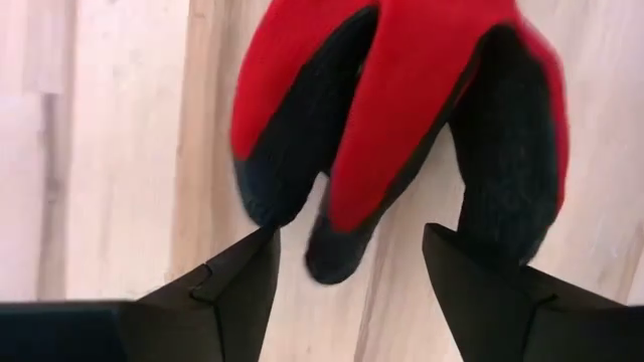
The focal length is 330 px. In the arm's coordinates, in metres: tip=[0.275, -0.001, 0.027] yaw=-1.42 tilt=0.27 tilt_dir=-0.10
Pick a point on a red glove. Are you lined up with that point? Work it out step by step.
Red glove: at (367, 70)
Where the gripper would land: (354, 240)
Error right in the image ~ -0.002 m
Error up in the image ~ 0.048 m
Image right, in the arm's axes = (cos(yaw), sin(yaw)) = (cos(-1.42), sin(-1.42)) = (0.150, -0.989)
Image up, in the arm's axes = (-sin(yaw), cos(yaw)) = (0.989, 0.150)
Move = error right * image right + error up * image up = -0.002 * (0.150, -0.989) + 0.048 * (0.989, 0.150) = (0.047, 0.009) m
New position = tip + move = (0.275, -0.001) + (0.047, 0.009) = (0.322, 0.008) m
Distance to move = sqrt(0.047**2 + 0.009**2) = 0.048 m
Lined up (within 0.02 m)? 0.048 >= 0.02, so no
